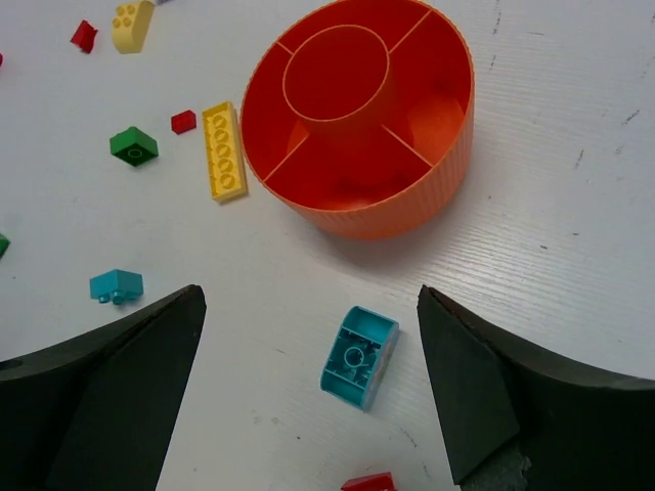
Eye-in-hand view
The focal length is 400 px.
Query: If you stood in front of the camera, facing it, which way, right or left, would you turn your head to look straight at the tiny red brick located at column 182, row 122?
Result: Right.
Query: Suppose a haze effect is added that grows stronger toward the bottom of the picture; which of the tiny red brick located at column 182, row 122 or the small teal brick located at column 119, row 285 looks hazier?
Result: The small teal brick.
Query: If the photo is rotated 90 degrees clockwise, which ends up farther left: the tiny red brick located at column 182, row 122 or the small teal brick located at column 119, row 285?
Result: The small teal brick.
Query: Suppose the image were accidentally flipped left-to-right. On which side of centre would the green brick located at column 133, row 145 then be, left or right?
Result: Right.
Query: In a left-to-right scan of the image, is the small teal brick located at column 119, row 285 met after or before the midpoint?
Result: Before.
